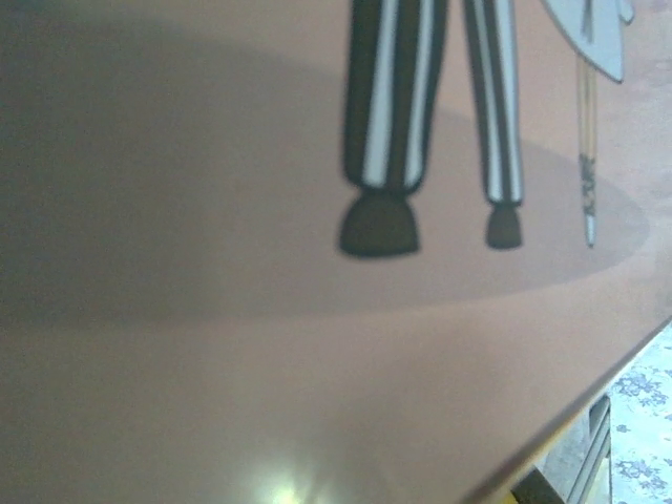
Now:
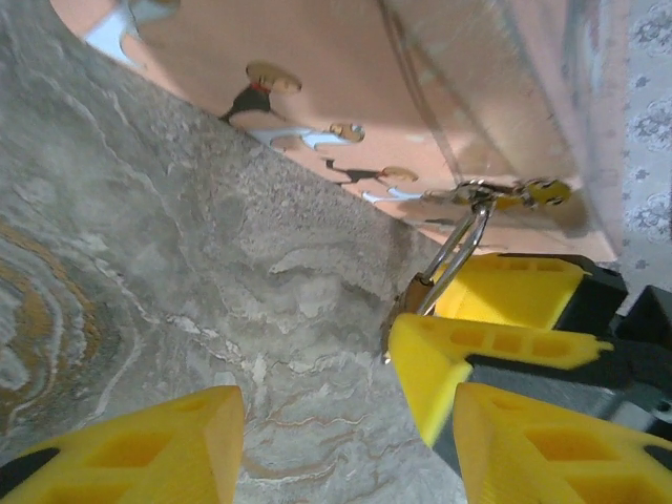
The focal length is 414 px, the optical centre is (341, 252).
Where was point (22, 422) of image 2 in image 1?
out of view
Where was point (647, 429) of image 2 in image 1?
out of view
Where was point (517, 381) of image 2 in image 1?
out of view
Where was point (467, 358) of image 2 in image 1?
out of view
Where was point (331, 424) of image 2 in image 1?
out of view
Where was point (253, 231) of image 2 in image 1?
out of view
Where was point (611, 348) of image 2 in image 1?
out of view
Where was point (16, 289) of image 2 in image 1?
out of view
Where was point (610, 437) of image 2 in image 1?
out of view
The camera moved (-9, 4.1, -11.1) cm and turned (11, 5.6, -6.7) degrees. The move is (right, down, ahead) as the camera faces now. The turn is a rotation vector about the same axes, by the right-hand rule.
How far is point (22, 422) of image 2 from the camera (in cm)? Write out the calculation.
Match in image 1: out of view, so can't triangulate
Estimated depth ≈ 8.7 cm
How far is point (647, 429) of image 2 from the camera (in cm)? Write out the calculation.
Match in image 1: out of view, so can't triangulate
Estimated depth ≈ 10.5 cm
